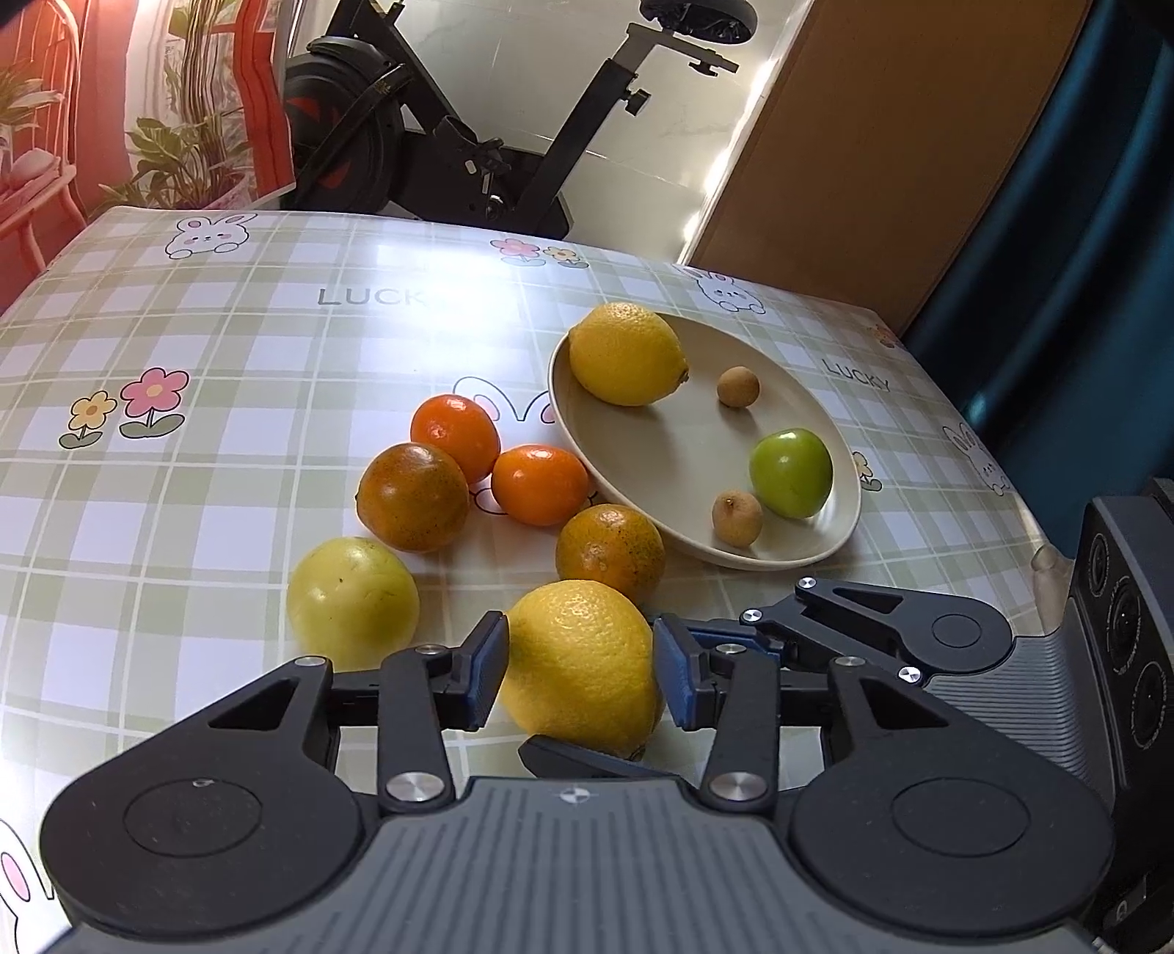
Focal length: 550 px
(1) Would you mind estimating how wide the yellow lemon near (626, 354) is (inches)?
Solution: 2.2 in
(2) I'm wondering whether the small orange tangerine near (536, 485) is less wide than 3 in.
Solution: Yes
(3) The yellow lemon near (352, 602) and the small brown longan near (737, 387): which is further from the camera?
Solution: The small brown longan
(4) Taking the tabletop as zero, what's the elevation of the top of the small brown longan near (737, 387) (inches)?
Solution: 1.0 in
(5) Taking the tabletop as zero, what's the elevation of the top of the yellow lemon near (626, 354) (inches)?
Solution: 2.2 in
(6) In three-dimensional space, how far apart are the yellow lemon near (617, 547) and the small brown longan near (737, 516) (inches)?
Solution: 3.1 in
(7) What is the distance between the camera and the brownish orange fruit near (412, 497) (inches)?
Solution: 7.5 in
